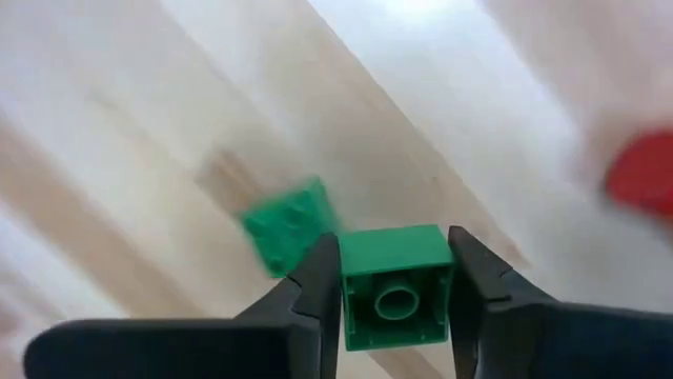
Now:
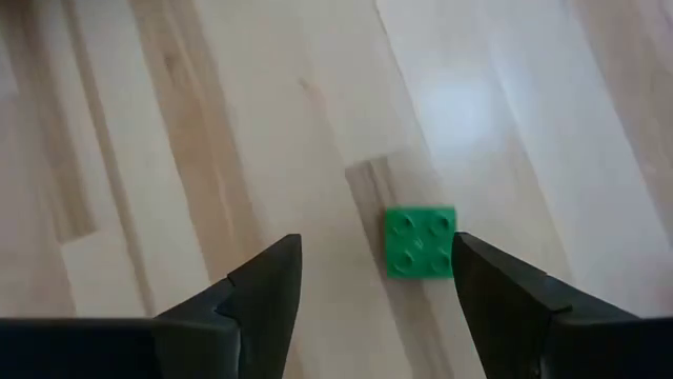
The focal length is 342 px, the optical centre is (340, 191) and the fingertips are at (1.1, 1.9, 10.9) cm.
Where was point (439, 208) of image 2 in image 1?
[304, 184]
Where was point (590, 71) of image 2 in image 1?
out of view
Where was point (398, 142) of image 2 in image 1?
[227, 124]
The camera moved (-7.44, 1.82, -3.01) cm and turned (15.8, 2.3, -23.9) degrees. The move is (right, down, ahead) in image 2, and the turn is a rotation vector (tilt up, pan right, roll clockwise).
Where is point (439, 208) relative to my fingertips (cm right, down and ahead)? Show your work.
Match in image 1: (304, 184)
Lens distortion: small
Without the rotation = (304, 184) rotated by (-15.8, -2.3, 23.9) degrees = (275, 260)
Disparity in x = 275 - 439 = -164 px
Pixels from centre = 275 - 340 = -65 px
Depth = (focal length * move right - pixels from centre * move ahead) / disparity = (342 * (-7.44) - (-65) * (-3.01)) / (-164) = (-2544.48 - 195.65) / (-164) = -2740.13 / (-164) = 16.7 cm
Right of the camera = (x - centre x) * depth / focal length = (439 - 340) * 16.7 / 342 = 4.8 cm
Down from the camera = (y - centre y) * depth / focal length = (208 - 191) * 16.7 / 342 = 0.8 cm
Offset = (right, down, depth) - fingertips = (4.8, 0.8, 16.7) - (1.1, 1.9, 10.9) = (3.7, -1.1, 5.8) cm
Would closing now pinch that exact spot? no
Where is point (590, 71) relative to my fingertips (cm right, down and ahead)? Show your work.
Match in image 1: out of view, so can't triangulate
Depth ~ 15.8 cm
Right of the camera ~ 11.7 cm
Down from the camera ~ -5.7 cm
Offset = (right, down, depth) - fingertips = (11.7, -5.7, 15.8) - (1.1, 1.9, 10.9) = (10.6, -7.6, 4.9) cm
Would closing now pinch that exact spot? no
